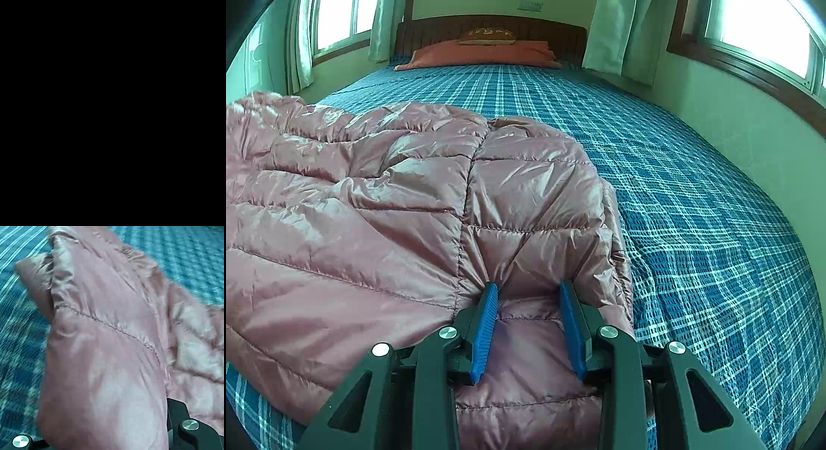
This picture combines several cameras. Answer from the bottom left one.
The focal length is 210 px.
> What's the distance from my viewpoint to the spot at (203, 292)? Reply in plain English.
From the viewpoint of this photo, the spot at (203, 292) is 42.5 cm away.
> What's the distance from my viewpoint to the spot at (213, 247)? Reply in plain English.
From the viewpoint of this photo, the spot at (213, 247) is 62.7 cm away.
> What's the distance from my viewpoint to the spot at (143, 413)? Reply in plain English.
From the viewpoint of this photo, the spot at (143, 413) is 6.8 cm away.
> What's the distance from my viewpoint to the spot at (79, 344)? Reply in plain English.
From the viewpoint of this photo, the spot at (79, 344) is 7.4 cm away.
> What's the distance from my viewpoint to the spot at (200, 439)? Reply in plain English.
From the viewpoint of this photo, the spot at (200, 439) is 6.8 cm away.
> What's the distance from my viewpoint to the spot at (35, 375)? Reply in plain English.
From the viewpoint of this photo, the spot at (35, 375) is 23.9 cm away.
